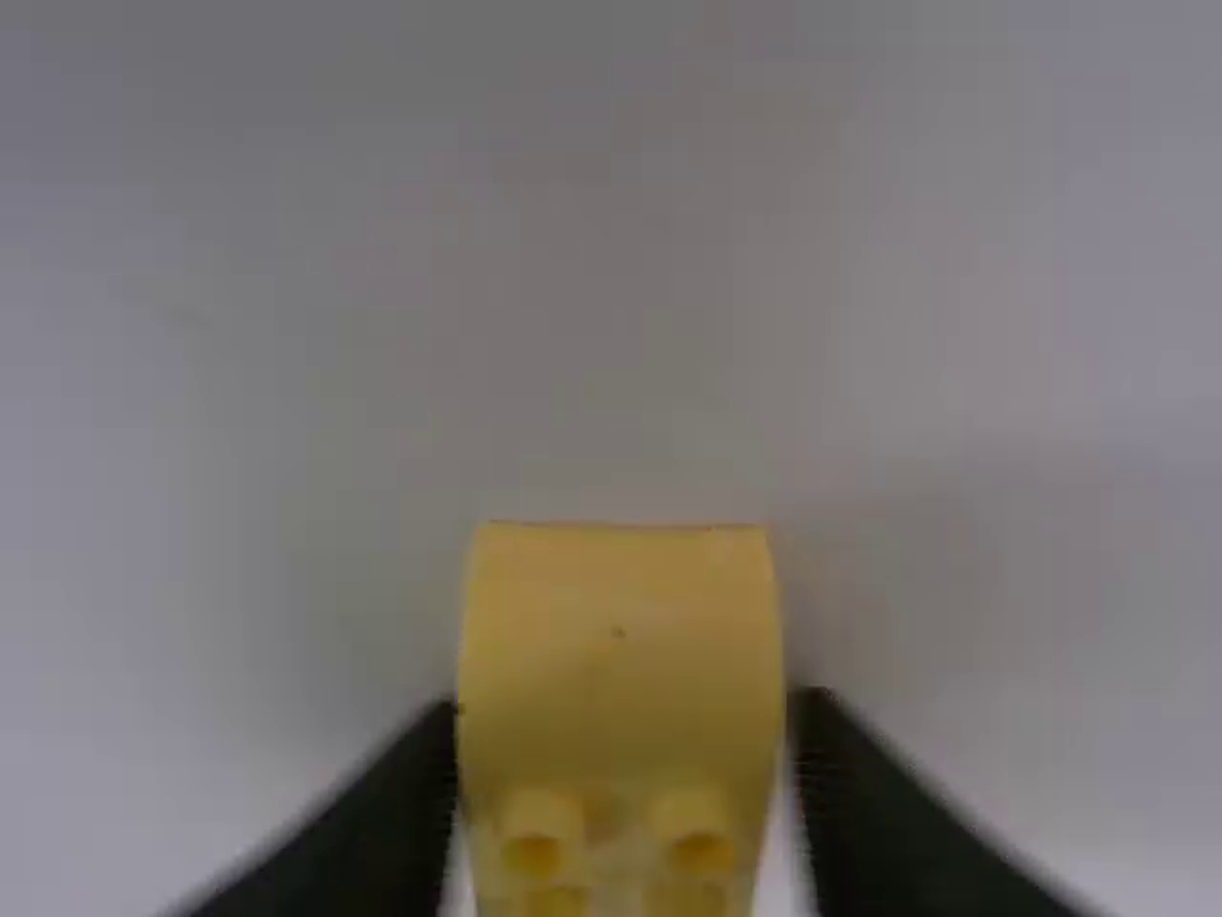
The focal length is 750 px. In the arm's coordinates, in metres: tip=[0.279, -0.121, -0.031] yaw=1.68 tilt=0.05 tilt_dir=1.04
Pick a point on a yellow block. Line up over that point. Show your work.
Yellow block: pixel (623, 661)
Spot straight below the gripper: (631, 736)
Error right in the image ≈ -0.001 m
Error up in the image ≈ 0.024 m
Image right, in the arm's axes = (cos(yaw), sin(yaw)) = (cos(1.68), sin(1.68)) = (-0.109, 0.994)
Image up, in the arm's axes = (-sin(yaw), cos(yaw)) = (-0.994, -0.109)
Move = error right × image right + error up × image up = -0.001 × (-0.109, 0.994) + 0.024 × (-0.994, -0.109) = (-0.024, -0.004) m
New position = tip + move = (0.279, -0.121) + (-0.024, -0.004) = (0.255, -0.125) m
Distance to move = √((-0.024)² + (-0.004)²) = 0.024 m
Lined up to begin with (within 0.02 m)? 0.024 ≥ 0.02, so no
